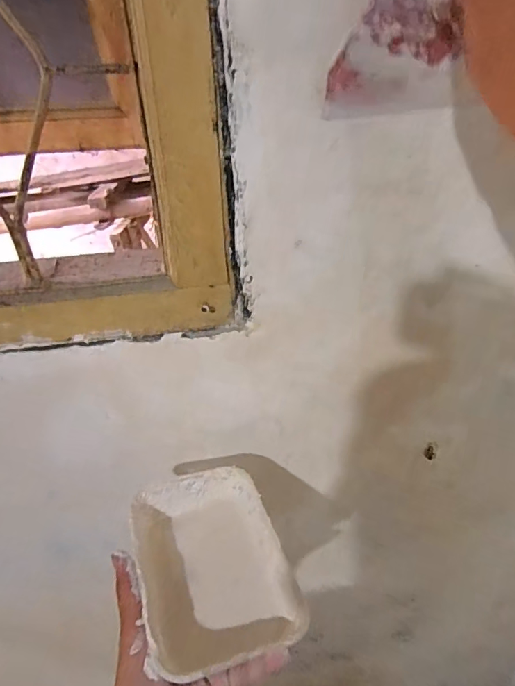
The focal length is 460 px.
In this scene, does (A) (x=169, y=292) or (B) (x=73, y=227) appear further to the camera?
(B) (x=73, y=227)

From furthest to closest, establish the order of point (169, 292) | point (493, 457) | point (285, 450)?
1. point (493, 457)
2. point (285, 450)
3. point (169, 292)

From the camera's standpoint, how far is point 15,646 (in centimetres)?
87.6

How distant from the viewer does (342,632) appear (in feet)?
2.705

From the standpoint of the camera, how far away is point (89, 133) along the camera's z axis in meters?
0.625

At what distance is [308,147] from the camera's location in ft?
1.159

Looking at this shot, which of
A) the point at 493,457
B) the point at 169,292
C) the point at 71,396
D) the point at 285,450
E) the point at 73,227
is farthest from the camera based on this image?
the point at 73,227

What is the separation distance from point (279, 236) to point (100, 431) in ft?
0.917

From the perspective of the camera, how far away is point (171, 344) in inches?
17.37

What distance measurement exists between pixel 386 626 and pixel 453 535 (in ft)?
0.893

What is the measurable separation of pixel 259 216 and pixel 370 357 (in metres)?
0.191

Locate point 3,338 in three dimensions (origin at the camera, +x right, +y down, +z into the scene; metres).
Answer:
(-0.228, -0.004, 0.415)

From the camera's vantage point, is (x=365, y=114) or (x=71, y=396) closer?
(x=365, y=114)

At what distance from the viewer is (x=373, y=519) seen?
2.116ft

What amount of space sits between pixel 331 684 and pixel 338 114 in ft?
3.659

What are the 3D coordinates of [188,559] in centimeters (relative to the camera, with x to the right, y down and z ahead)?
(-6.3, 19.8, 42.2)

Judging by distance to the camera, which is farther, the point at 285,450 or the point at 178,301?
the point at 285,450

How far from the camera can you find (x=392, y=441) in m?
0.553

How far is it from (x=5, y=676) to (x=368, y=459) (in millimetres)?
850

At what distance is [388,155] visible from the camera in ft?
1.181

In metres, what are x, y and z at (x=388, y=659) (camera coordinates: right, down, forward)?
(0.265, 0.639, 0.933)

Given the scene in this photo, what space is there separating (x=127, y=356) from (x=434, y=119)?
330mm

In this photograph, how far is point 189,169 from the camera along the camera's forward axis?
1.163 feet
